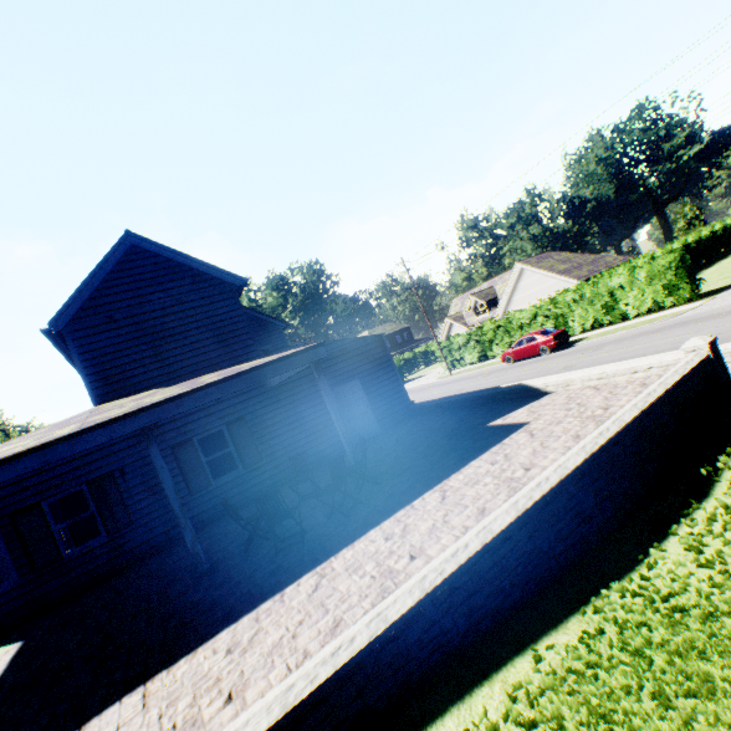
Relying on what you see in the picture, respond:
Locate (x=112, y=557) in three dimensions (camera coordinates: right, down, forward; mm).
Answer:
(-7000, 5321, 10781)

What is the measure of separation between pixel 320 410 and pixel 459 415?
5046 millimetres

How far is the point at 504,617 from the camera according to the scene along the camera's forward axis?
4.31 metres

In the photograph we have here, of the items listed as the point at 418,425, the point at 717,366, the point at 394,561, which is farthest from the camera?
the point at 418,425

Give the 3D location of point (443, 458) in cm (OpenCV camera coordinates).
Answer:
(171, 205, 883)

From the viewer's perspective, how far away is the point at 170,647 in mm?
5447

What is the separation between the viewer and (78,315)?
1154 centimetres

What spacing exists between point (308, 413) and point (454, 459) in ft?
23.1

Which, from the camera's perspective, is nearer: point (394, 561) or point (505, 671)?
point (505, 671)

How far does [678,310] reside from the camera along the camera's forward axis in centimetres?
2266

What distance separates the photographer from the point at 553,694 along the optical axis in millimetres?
3091

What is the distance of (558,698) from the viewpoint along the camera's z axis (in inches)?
121

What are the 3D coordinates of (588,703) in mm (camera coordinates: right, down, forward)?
(1648, 2500, 2982)

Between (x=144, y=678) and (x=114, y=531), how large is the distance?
734 centimetres

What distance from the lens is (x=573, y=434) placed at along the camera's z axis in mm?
7123

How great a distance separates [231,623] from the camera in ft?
17.8

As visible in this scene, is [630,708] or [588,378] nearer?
[630,708]

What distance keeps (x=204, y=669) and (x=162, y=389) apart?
6.90 metres

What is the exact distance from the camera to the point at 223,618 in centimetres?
566

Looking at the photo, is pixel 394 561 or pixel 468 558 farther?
pixel 394 561

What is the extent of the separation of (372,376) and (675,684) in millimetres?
13181

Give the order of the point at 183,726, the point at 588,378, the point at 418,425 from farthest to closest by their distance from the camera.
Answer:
the point at 418,425 > the point at 588,378 > the point at 183,726

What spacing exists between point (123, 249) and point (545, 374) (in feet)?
63.1
